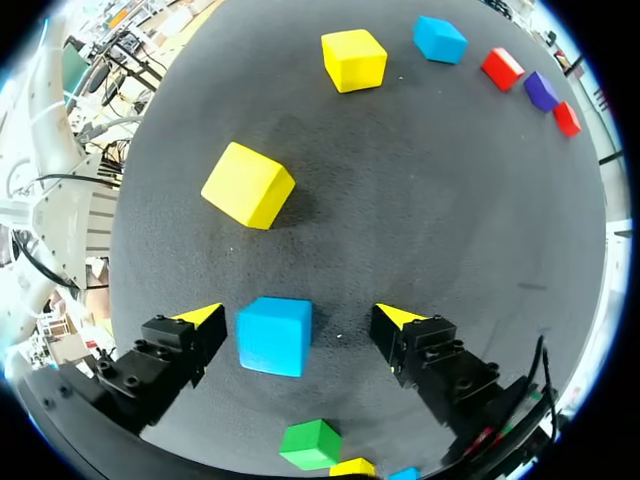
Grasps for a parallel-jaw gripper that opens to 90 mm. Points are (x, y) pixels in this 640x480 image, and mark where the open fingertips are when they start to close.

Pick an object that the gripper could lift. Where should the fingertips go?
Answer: [[238, 288], [333, 355]]

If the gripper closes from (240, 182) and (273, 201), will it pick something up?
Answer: No

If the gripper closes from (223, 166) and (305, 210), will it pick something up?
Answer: Yes

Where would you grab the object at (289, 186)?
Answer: [[206, 172], [313, 232]]

